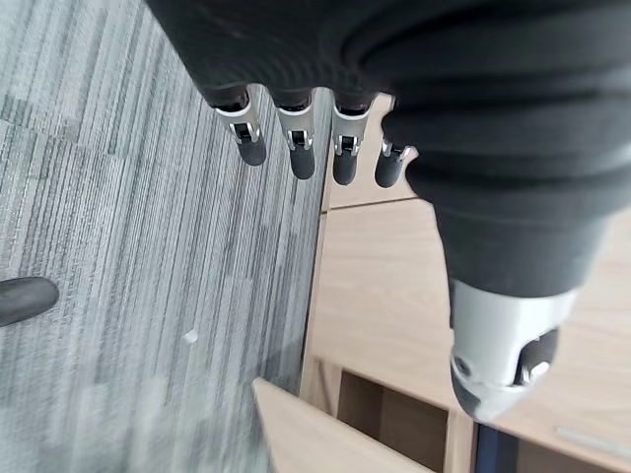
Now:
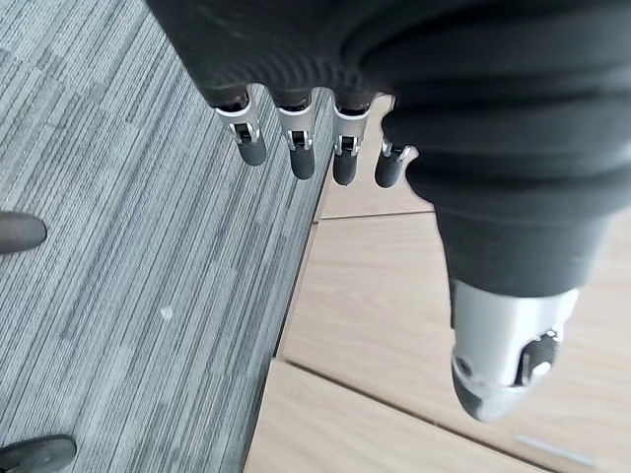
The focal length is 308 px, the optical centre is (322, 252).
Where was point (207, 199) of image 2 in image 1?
[209, 215]
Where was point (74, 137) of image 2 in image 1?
[60, 184]
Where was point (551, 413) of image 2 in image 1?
[595, 410]
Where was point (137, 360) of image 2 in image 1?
[173, 386]
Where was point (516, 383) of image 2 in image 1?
on the gripper
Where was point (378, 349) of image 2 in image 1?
[405, 345]
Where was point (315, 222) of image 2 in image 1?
[324, 211]
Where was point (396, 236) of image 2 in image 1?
[412, 223]
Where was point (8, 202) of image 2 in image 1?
[11, 268]
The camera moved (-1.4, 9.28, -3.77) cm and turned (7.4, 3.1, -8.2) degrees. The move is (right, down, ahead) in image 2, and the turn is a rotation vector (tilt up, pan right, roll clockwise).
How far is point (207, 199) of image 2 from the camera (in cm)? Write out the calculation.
In image 1: (209, 215)
Lens distortion: small
With the camera's turn undone = (209, 215) rotated by (-7.4, -3.1, 8.2) degrees = (195, 237)
Disparity in y = 237 − 199 = 38 px
Pixels from centre = 237 − 252 = -15 px
Depth = (focal length × move down − pixels from centre × move ahead) ÷ disparity = (308 × 9.28 − (-15) × (-3.77)) ÷ 38 = (2858.24 − 56.55) ÷ 38 = 2801.69 ÷ 38 = 73.7 cm
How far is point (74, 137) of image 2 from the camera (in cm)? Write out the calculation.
In image 1: (60, 184)
Lens distortion: small
With the camera's turn undone = (60, 184) rotated by (-7.4, -3.1, 8.2) degrees = (48, 184)
Disparity in y = 184 − 137 = 47 px
Pixels from centre = 184 − 252 = -68 px
Depth = (focal length × move down − pixels from centre × move ahead) ÷ disparity = (308 × 9.28 − (-68) × (-3.77)) ÷ 47 = (2858.24 − 256.36) ÷ 47 = 2601.88 ÷ 47 = 55.4 cm
